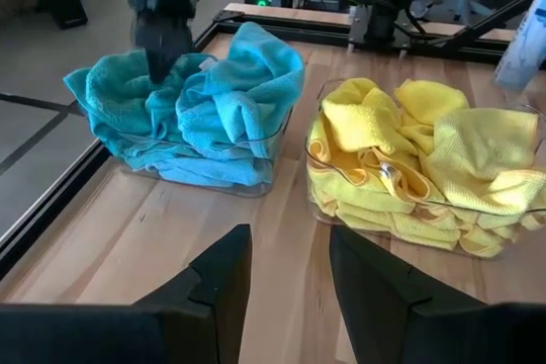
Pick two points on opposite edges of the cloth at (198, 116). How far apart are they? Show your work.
True size ≈ 24.3 cm
Edges: (101, 139), (300, 93)
Size in pixels = √((300 - 101)² + (139 - 93)²) = 204 px
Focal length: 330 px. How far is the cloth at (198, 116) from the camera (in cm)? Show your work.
Depth = focal length × true size / size in pixels = 330 × 24.3 / 204 = 39.3 cm
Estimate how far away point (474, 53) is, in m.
0.65
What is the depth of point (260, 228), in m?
0.40
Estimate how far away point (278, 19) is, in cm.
78.0
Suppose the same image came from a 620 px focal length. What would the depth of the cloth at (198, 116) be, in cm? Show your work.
Depth = focal length × true size / size in pixels = 620 × 24.3 / 204 = 73.9 cm
